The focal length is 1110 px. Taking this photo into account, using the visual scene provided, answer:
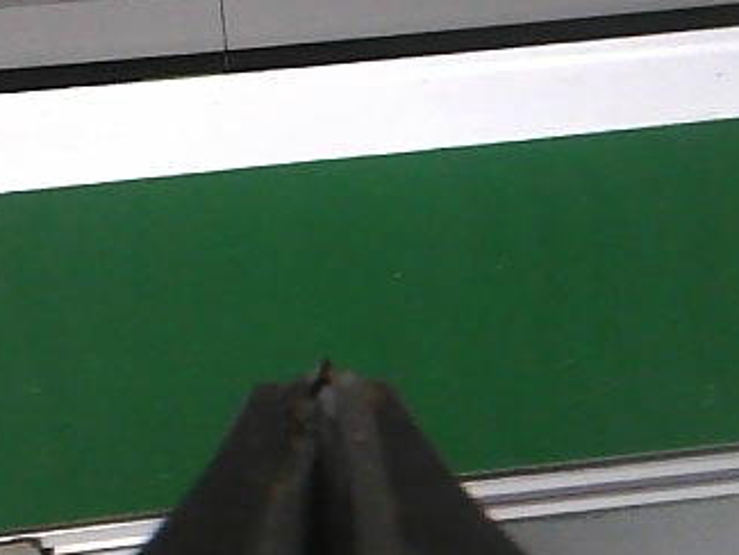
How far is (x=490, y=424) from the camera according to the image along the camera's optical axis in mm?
337

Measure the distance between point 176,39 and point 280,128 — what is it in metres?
0.081

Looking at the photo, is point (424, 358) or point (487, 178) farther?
point (487, 178)

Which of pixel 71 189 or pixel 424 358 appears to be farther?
pixel 71 189

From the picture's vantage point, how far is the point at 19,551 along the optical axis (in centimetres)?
31.3

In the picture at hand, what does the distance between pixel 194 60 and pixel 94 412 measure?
0.292m

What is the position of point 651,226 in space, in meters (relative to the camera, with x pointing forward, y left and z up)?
(0.397, -0.099, 0.018)

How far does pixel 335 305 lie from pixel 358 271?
0.018 m

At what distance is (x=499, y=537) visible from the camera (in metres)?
0.084

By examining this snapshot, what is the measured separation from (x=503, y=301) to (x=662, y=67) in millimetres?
266

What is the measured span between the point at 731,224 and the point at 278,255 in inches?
6.24

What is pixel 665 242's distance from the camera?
1.284 feet

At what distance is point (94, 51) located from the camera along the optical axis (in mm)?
575

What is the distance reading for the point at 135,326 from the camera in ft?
1.201

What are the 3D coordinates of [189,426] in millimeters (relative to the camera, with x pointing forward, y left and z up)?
(338, 54, -45)

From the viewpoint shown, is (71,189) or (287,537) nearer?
(287,537)

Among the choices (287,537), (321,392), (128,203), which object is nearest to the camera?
(287,537)

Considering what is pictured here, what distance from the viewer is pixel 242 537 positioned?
0.083 meters

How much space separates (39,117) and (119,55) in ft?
0.179

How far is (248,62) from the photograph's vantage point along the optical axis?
0.592 m

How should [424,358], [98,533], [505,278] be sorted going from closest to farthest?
[98,533]
[424,358]
[505,278]

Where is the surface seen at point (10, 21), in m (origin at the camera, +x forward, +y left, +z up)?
(0.553, 0.183, 0.130)

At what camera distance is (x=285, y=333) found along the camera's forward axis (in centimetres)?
36.4
